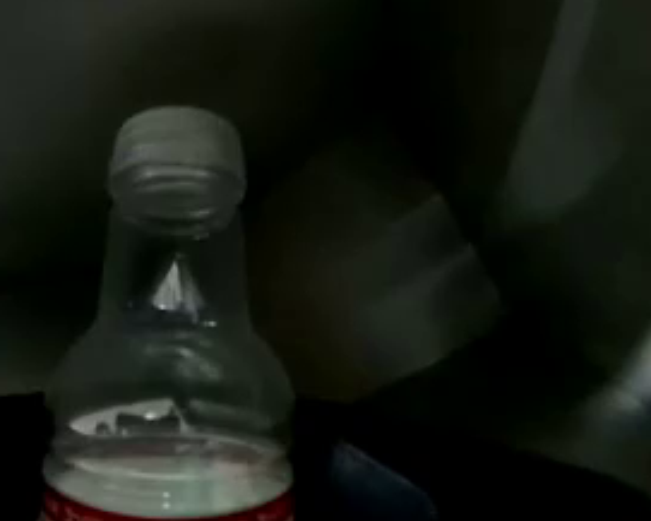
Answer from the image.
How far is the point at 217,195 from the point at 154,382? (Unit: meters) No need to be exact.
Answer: 0.05 m
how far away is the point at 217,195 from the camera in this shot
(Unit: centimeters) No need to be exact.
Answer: About 8 cm.
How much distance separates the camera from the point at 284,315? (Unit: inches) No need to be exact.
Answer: Roughly 15 in.
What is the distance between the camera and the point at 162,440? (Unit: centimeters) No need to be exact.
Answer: 7 cm from the camera.
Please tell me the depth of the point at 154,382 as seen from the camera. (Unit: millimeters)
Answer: Depth: 70 mm.
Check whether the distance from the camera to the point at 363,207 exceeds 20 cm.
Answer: Yep
